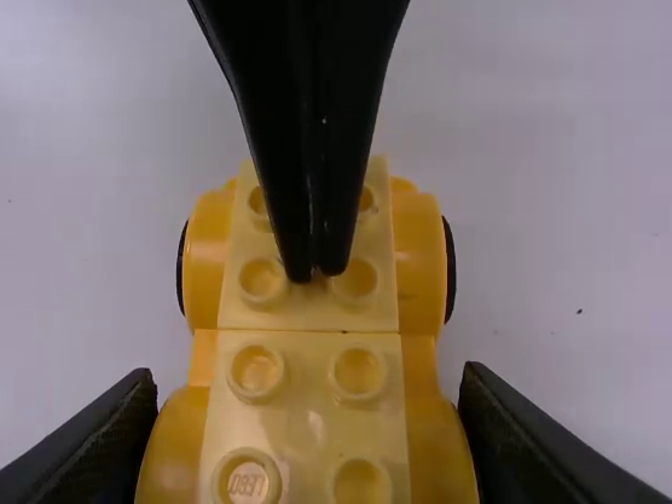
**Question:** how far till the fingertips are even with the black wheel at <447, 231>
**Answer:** 0.022 metres

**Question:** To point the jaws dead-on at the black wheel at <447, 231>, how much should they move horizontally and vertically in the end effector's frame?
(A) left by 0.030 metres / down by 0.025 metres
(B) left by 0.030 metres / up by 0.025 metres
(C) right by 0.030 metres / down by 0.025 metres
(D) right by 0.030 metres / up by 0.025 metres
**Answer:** D

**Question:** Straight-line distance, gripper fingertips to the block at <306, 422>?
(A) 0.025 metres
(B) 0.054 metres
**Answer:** A

